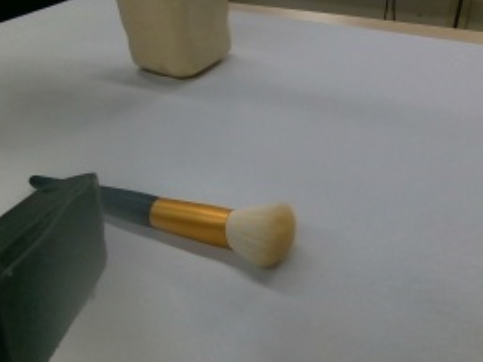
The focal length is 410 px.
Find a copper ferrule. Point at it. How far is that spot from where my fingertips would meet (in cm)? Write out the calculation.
Where the fingertips would meet: at (294, 183), depth ≈ 11.2 cm
Copper ferrule: at (193, 221), depth ≈ 20.4 cm
Ahead = object depth − fingertip depth = 20.4 − 11.2 = 9.2 cm
Right of the fingertips ≈ -4.4 cm
Down from the fingertips ≈ 2.4 cm
Straight-line distance = √(ahead² + right² + down²) = √(9.2² + (-4.4)² + 2.4²) = 10.5 cm
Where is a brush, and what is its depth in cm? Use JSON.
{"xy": [252, 230], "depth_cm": 18.5}
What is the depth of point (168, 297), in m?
0.186
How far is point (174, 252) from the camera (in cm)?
20.8
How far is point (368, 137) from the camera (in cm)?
28.1
